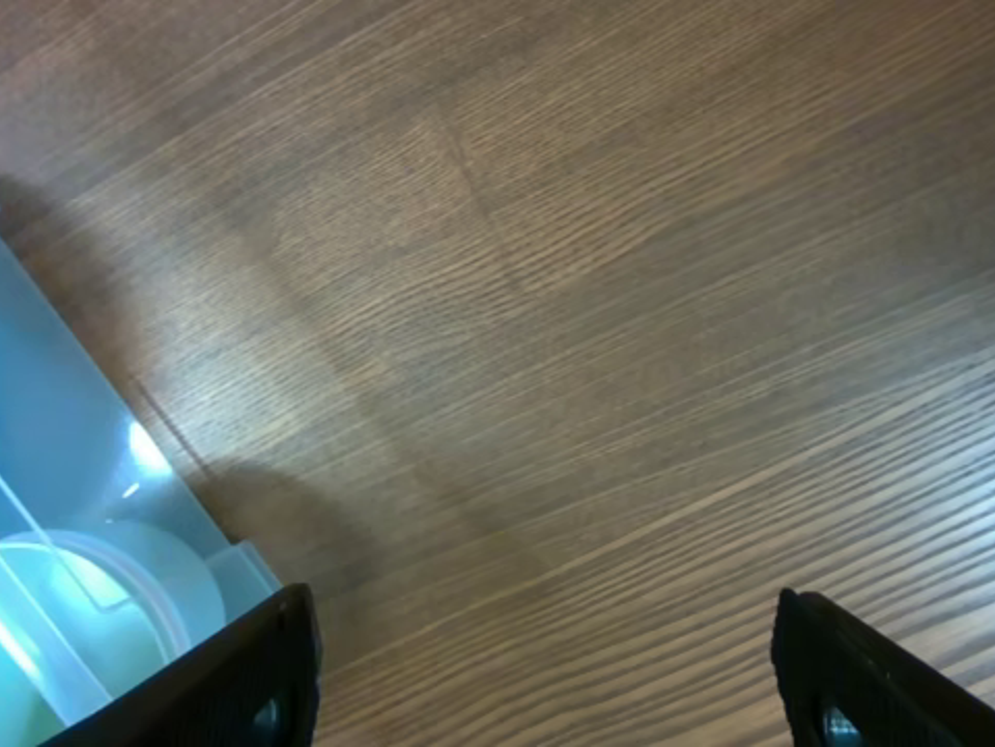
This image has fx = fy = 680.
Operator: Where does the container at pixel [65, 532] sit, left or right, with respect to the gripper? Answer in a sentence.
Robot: For alignment with the container at pixel [65, 532], the direction of travel is left.
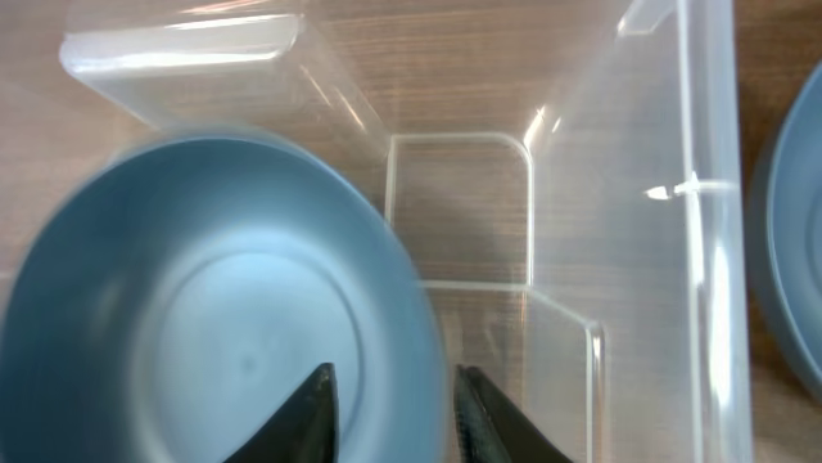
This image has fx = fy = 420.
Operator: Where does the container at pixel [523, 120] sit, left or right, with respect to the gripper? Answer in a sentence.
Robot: For alignment with the container at pixel [523, 120], the direction of travel is right.
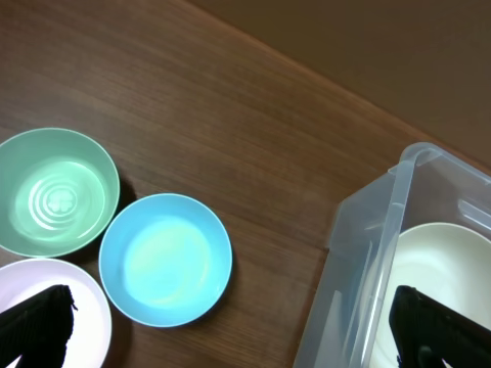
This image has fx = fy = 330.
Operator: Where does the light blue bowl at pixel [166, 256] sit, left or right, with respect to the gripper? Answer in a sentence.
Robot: For alignment with the light blue bowl at pixel [166, 256], the direction of travel is left.
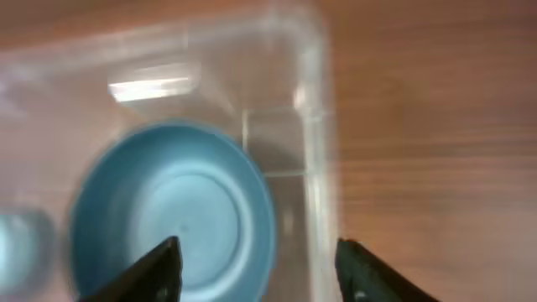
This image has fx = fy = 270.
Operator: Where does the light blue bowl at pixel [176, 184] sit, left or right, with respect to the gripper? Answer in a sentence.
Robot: For alignment with the light blue bowl at pixel [176, 184], the direction of travel is left.
